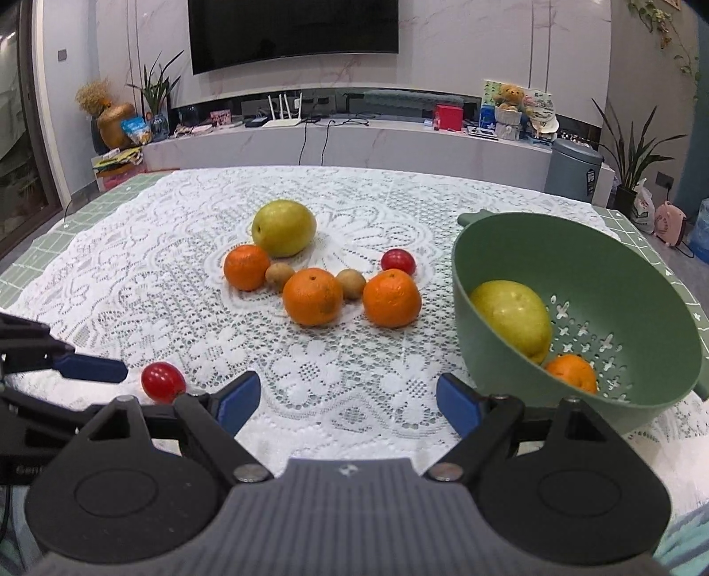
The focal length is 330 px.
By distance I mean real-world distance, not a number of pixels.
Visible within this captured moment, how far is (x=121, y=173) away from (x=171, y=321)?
6.835ft

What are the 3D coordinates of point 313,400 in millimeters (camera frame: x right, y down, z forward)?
(-23, 66, 210)

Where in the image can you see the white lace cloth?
(354,367)

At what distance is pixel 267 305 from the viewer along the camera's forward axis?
0.929 ft

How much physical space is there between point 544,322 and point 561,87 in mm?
1840

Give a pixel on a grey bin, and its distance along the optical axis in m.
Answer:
[574, 170], 1.098 m

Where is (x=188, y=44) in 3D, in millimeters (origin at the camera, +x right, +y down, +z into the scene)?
(-994, -1566, 1420)

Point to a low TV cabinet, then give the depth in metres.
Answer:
[354, 142], 1.479 metres

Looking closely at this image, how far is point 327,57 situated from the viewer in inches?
56.28

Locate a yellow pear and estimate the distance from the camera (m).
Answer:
[511,317], 0.184 m

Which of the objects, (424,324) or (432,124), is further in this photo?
(432,124)

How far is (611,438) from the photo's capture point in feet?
0.190

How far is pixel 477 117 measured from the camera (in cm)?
149.4

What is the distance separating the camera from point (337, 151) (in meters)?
1.523

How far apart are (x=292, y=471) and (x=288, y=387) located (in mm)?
168

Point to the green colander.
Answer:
[638,265]

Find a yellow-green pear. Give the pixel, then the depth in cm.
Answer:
(283, 228), 30.7 cm

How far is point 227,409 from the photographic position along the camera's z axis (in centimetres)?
9.8

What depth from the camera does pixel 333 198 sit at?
0.462 meters

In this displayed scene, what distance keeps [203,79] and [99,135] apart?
962mm

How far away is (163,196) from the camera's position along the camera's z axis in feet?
1.744

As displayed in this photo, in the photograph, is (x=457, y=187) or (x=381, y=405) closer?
(x=381, y=405)

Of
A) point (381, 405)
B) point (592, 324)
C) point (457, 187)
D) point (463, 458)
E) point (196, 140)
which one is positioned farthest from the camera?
point (196, 140)
